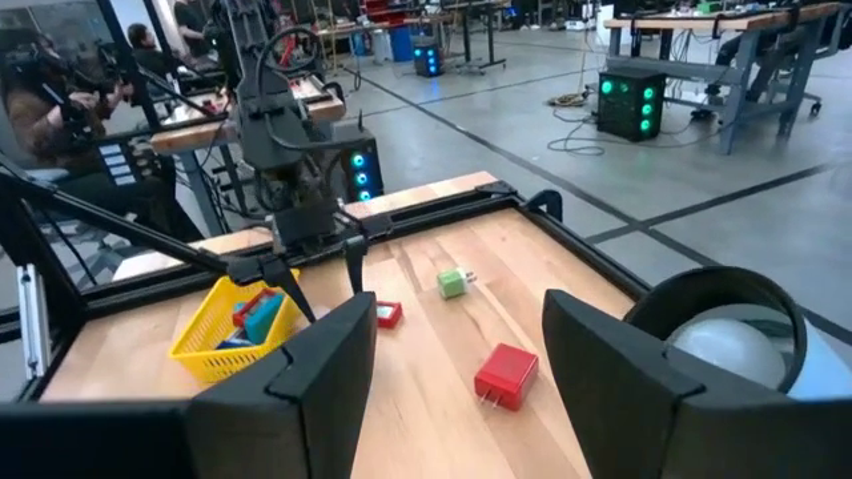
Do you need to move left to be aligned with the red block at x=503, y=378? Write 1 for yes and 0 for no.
0
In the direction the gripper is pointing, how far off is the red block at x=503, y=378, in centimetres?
The red block at x=503, y=378: 24.9 centimetres.
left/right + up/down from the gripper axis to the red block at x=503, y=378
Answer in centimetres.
Move the gripper 6.6 centimetres to the right and 22.1 centimetres down.
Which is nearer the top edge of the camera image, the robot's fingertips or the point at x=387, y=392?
The robot's fingertips are closer to the top edge than the point at x=387, y=392.
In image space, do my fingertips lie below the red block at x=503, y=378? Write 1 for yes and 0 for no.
0.
